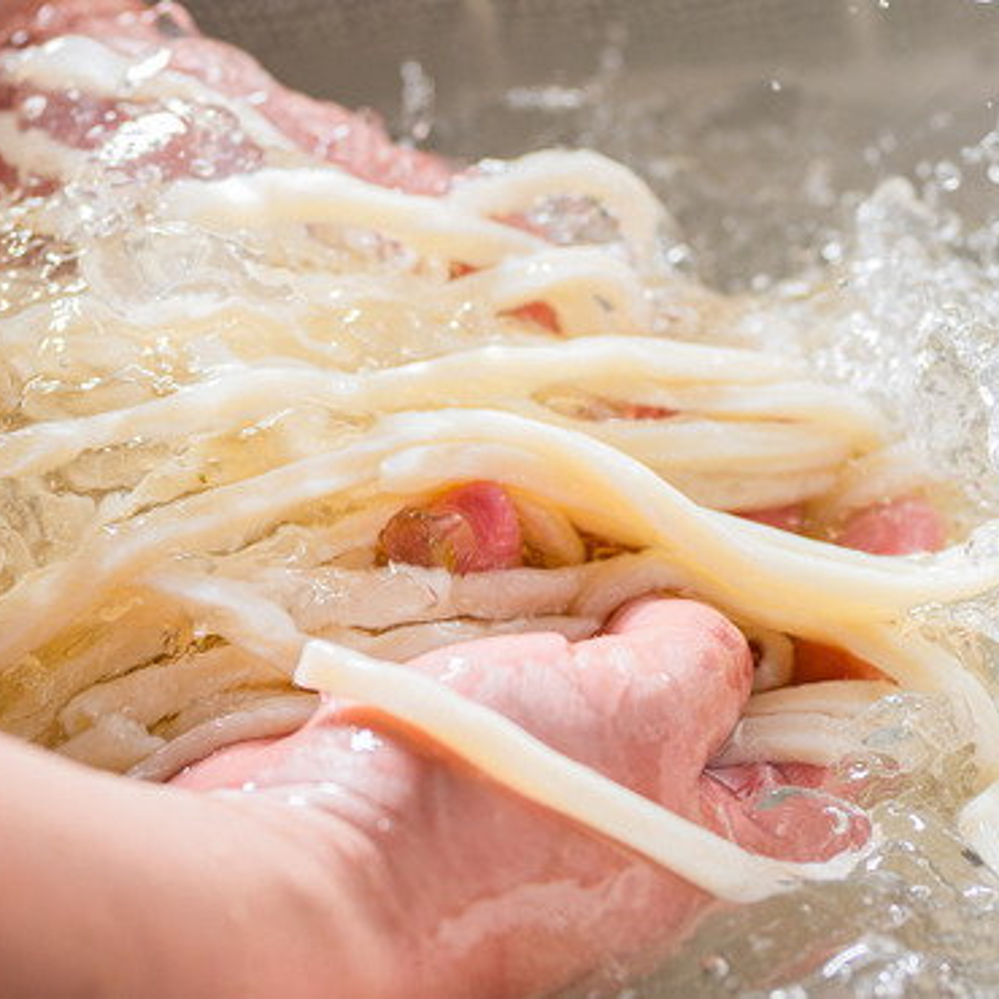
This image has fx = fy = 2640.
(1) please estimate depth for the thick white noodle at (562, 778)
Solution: 0.452 meters.
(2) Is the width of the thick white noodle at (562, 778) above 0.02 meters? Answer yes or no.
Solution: No.
